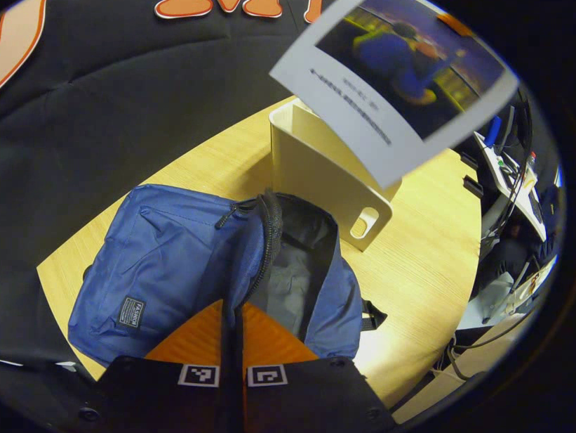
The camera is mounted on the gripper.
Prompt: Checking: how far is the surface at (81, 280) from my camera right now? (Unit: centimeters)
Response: 27.3 centimeters.

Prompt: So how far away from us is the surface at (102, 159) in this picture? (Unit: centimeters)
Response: 28.6 centimeters.

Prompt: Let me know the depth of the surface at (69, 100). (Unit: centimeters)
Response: 16.3 centimeters.

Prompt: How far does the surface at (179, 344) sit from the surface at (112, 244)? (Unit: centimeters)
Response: 24.8 centimeters.

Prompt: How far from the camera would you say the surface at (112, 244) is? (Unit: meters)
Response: 0.236 meters.

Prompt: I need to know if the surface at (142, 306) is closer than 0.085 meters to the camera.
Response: Nope.

